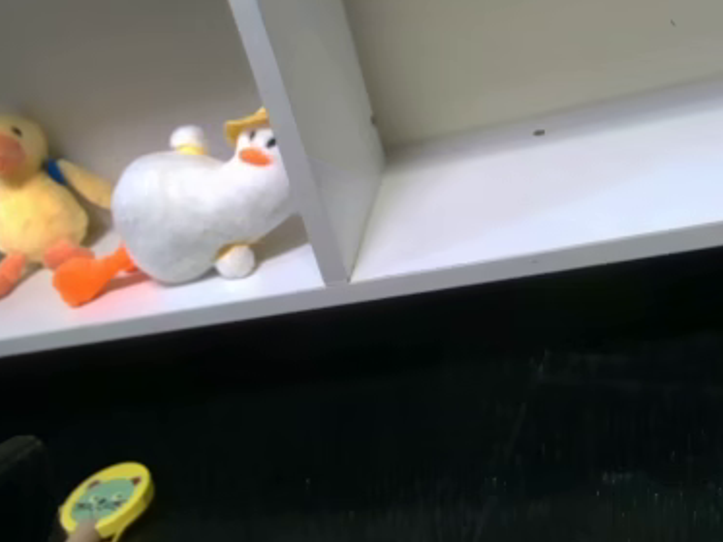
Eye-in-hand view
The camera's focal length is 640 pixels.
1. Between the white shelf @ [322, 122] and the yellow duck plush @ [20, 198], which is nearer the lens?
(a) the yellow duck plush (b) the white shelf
b
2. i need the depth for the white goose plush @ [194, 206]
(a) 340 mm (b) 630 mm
a
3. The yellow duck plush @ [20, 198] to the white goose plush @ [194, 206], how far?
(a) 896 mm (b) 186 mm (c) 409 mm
b
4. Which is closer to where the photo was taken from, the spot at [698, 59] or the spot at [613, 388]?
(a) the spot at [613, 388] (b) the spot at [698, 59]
a
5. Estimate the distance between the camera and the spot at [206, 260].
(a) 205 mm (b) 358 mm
b
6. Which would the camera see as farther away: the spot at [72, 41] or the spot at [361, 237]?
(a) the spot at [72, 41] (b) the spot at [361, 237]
a
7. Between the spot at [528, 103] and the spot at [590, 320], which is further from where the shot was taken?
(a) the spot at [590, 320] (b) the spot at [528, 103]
b
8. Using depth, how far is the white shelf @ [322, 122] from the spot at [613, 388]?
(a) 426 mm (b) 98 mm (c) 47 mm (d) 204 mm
d
